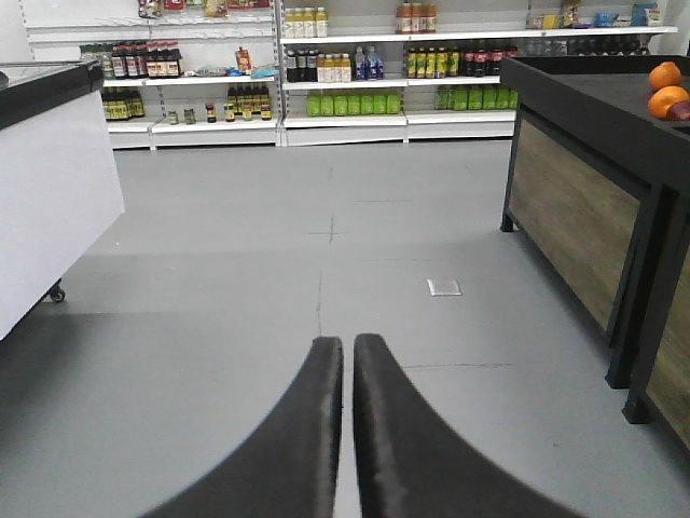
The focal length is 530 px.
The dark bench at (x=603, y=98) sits 137 centimetres from the camera.
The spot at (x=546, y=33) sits 373 centimetres from the camera.
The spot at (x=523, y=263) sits 218 centimetres from the camera.
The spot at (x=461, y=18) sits 399 centimetres from the camera.
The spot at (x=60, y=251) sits 149 centimetres from the camera.
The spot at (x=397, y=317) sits 185 centimetres from the camera.
